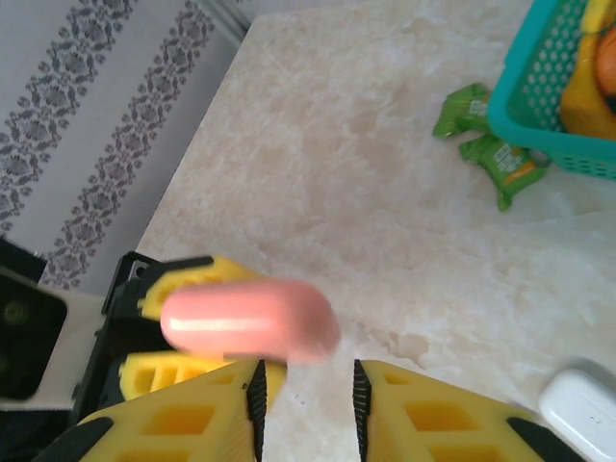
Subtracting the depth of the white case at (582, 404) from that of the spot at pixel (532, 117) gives 4.1 centimetres.
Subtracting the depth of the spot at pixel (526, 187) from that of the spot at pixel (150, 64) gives 31.4 centimetres.
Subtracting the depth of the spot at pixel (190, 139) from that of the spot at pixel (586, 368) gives -47.5 centimetres.
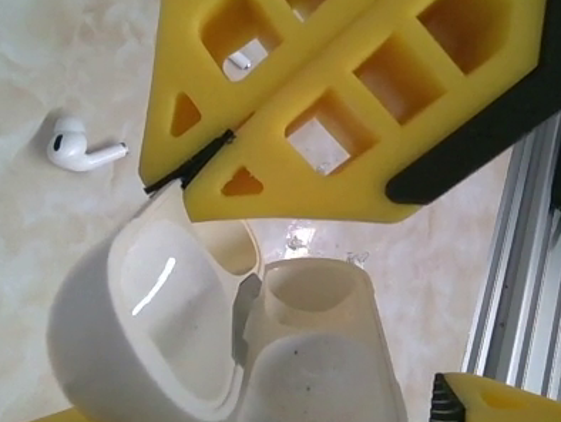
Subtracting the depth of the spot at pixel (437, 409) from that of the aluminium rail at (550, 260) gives 32.9 centimetres.
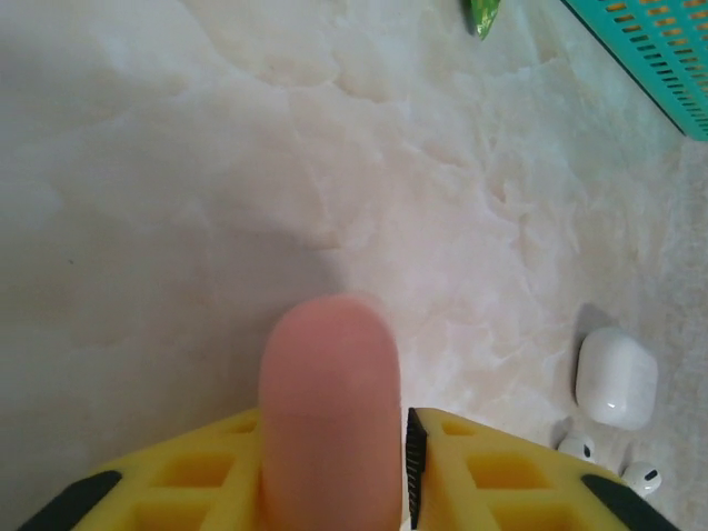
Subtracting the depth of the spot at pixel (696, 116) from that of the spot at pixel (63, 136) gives -22.6 centimetres.
